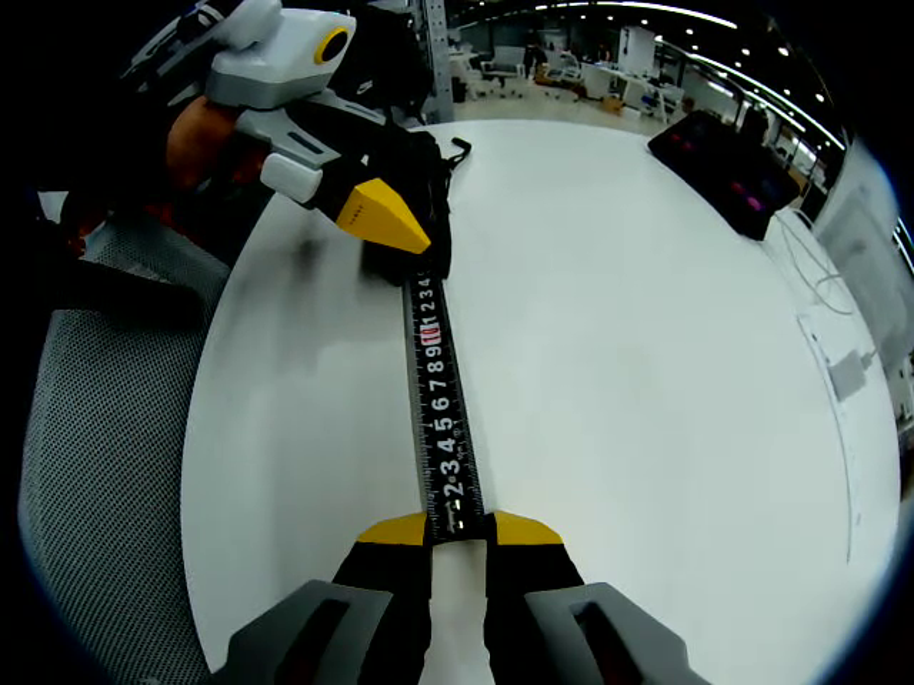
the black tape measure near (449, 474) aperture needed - 2 centimetres
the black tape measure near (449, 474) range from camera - 11 centimetres
